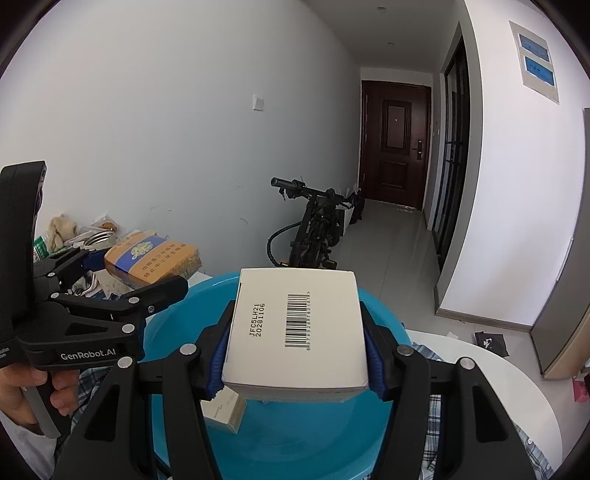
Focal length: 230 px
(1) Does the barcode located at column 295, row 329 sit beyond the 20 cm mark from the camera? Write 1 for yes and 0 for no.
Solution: 0
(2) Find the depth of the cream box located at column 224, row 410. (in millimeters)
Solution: Approx. 201 mm
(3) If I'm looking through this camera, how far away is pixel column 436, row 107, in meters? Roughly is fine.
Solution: Approx. 2.34 m
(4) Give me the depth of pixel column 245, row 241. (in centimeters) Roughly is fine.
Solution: Approx. 132 cm
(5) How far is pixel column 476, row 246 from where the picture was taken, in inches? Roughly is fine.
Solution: Approx. 41 in
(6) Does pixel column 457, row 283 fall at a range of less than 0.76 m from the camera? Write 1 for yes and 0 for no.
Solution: 0
